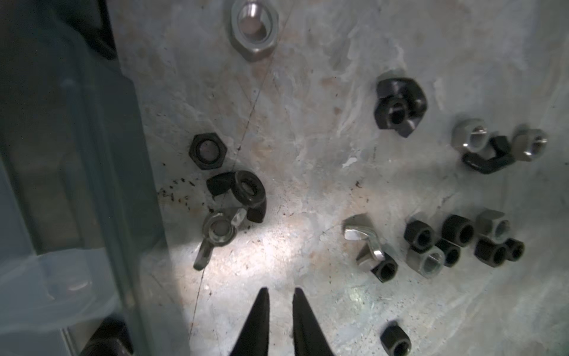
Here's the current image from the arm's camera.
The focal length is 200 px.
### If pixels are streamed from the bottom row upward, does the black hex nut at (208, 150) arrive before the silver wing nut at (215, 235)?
no

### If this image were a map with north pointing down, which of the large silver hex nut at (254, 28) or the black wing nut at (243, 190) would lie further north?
the black wing nut

